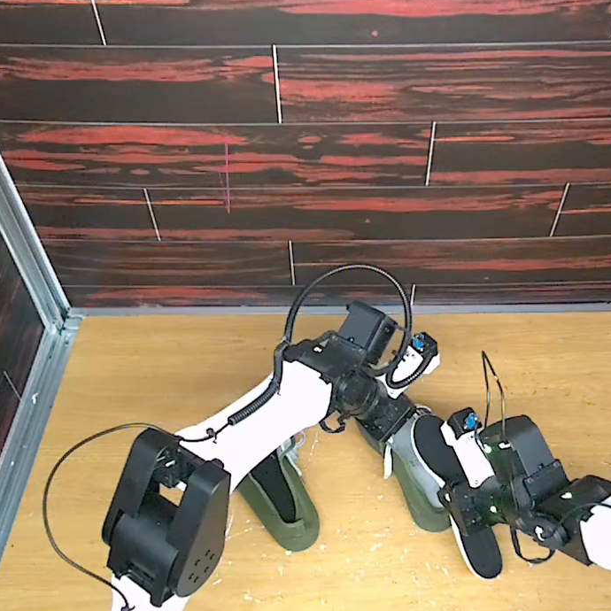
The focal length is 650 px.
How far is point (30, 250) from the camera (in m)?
1.119
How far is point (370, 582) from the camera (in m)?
0.905
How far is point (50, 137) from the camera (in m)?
0.975
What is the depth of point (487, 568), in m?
0.864
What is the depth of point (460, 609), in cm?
87.7
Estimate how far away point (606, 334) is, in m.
1.194
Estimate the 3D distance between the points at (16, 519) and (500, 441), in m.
0.720
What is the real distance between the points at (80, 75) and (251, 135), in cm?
24.6
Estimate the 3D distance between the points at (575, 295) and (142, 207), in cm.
81.3
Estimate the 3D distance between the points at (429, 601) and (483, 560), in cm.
9.6
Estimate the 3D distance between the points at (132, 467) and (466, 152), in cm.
69.5
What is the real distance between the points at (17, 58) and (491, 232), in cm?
75.4
